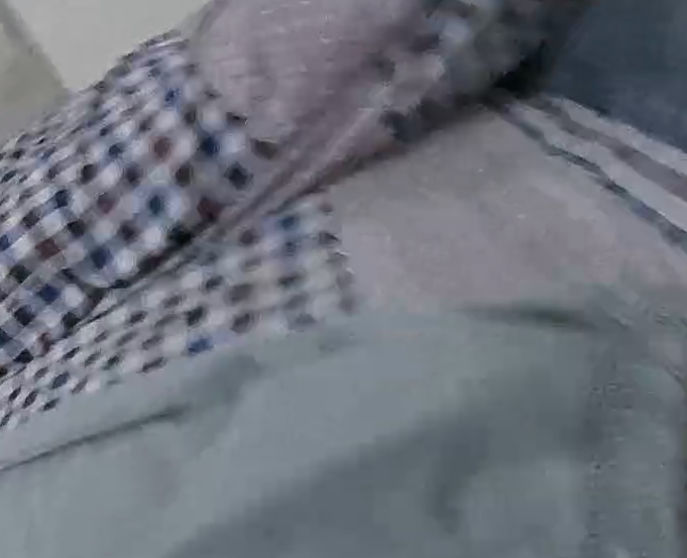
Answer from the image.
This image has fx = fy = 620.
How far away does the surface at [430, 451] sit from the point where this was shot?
Its depth is about 29.4 centimetres.
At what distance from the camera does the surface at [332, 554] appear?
27.4 centimetres.
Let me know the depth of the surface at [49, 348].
Looks like 68.9 centimetres.
